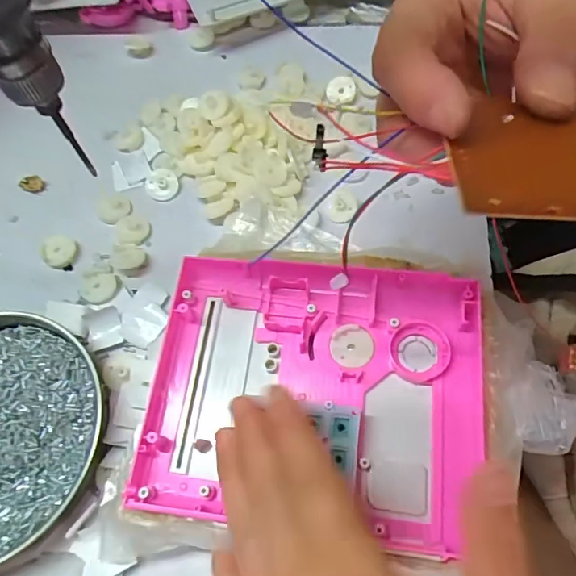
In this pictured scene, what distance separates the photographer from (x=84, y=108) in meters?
0.442

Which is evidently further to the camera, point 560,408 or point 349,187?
point 349,187

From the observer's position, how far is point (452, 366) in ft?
0.820

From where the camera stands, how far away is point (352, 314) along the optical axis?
0.874ft

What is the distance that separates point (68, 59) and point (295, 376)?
1.211 feet

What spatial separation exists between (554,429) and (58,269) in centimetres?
31.4

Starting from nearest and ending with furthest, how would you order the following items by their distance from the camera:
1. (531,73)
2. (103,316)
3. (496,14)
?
(531,73)
(496,14)
(103,316)

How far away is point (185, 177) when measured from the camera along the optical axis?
1.186 feet

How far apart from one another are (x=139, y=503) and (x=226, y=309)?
106mm

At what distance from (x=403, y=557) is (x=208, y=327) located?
0.147 metres

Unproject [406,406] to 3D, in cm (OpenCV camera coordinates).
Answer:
(6.1, 6.1, 25.0)

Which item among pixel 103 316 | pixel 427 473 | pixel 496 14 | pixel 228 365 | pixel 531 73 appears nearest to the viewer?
pixel 531 73

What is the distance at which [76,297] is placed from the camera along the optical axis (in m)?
0.320

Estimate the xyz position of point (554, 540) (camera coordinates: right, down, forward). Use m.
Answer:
(0.162, 0.153, 0.296)

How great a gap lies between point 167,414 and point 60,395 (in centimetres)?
6.7

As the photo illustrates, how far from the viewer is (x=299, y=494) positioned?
186 mm

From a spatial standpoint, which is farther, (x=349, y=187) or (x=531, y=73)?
(x=349, y=187)

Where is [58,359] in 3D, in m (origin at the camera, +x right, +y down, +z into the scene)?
(-0.132, 0.041, 0.281)

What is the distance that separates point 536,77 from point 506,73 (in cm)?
5.8

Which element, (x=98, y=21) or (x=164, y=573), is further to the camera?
(x=98, y=21)

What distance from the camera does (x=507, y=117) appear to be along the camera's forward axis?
0.154 meters

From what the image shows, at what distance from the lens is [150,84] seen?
0.431 meters

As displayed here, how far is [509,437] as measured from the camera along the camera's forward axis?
0.764ft
